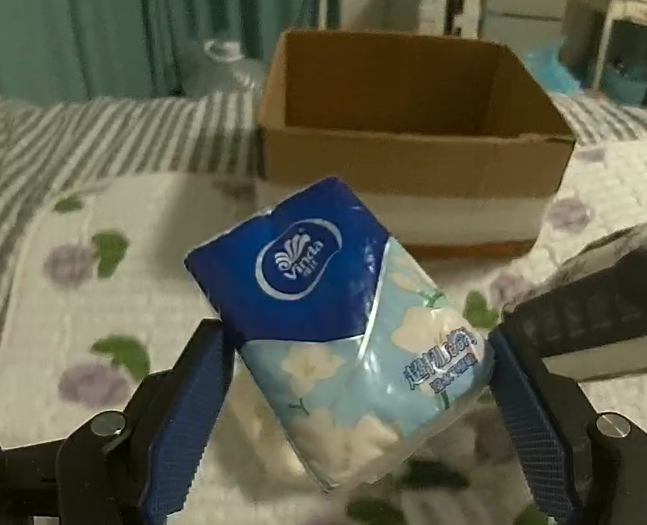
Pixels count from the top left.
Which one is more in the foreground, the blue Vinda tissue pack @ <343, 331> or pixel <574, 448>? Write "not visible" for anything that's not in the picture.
Pixel <574, 448> is nearer.
